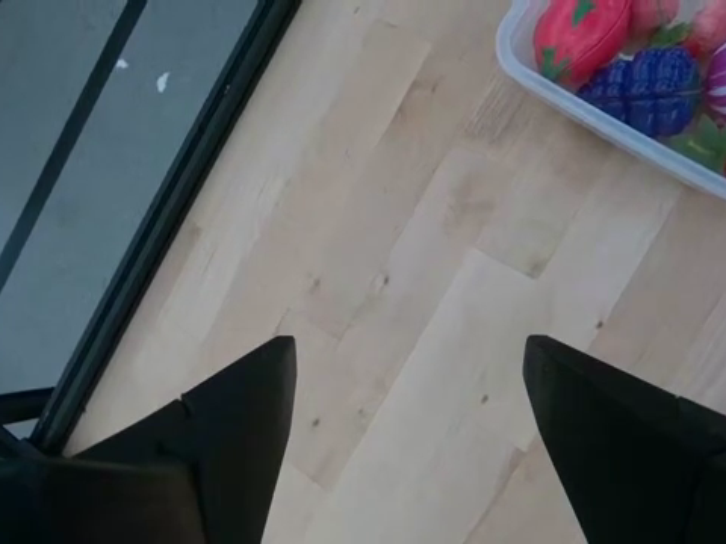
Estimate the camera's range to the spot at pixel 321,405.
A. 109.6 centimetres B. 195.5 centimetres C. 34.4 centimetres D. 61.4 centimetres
C. 34.4 centimetres
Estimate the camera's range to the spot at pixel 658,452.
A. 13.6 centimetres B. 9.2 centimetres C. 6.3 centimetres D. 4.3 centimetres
C. 6.3 centimetres
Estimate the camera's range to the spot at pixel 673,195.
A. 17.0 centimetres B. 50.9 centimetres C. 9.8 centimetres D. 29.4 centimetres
D. 29.4 centimetres
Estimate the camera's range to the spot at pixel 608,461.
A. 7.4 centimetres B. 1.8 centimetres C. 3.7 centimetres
A. 7.4 centimetres
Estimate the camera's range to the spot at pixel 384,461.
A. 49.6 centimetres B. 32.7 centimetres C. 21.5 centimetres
B. 32.7 centimetres
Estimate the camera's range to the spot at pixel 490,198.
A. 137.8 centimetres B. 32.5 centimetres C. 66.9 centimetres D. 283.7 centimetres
B. 32.5 centimetres
